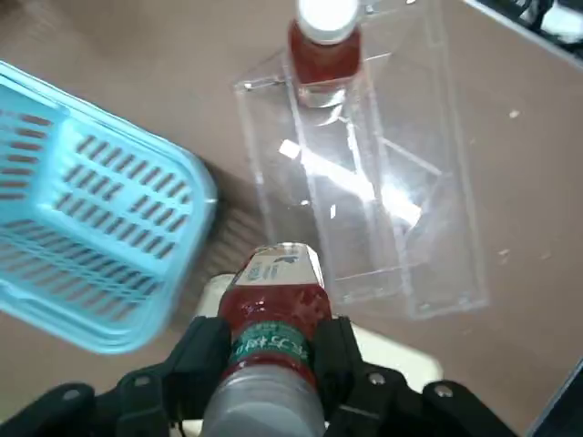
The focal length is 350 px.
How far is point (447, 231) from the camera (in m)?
0.513
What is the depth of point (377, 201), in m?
0.513
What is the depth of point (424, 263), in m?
0.520
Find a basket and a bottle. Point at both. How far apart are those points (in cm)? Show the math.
Basket: pixel (107, 207), depth ≈ 53.1 cm
Bottle: pixel (324, 31), depth ≈ 23.2 cm
Difference in the image plane ≈ 32.0 cm
Depth difference = 53.1 - 23.2 = 29.9 cm
Distance = sqrt(difference in the image plane^2 + depth difference^2) = sqrt(32.0^2 + 29.9^2) = 43.8 cm
